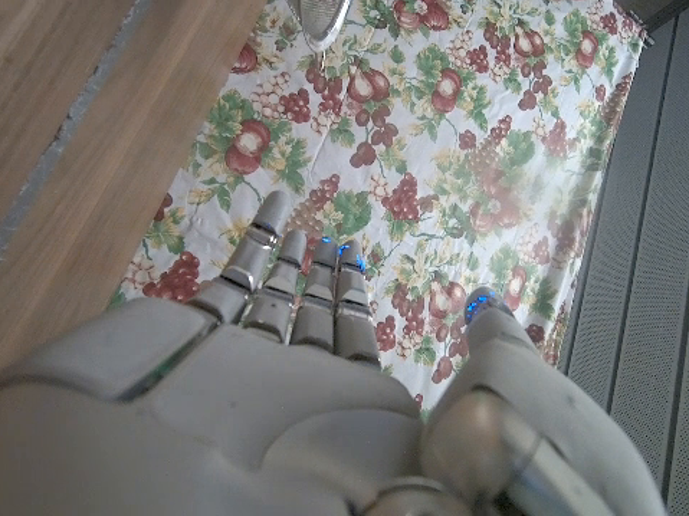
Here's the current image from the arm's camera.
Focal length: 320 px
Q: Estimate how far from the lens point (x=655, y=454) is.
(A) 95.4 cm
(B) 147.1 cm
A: A
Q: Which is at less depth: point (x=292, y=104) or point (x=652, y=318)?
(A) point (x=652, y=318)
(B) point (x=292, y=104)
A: B
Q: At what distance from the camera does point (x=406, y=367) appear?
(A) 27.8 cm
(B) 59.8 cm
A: B
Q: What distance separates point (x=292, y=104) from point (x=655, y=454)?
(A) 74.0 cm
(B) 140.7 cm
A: B
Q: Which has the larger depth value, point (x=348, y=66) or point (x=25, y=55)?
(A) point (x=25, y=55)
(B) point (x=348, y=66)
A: B
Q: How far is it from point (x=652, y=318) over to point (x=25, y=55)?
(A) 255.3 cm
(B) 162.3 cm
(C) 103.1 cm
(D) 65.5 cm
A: B
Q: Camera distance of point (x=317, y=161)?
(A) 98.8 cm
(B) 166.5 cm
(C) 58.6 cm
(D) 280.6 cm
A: C
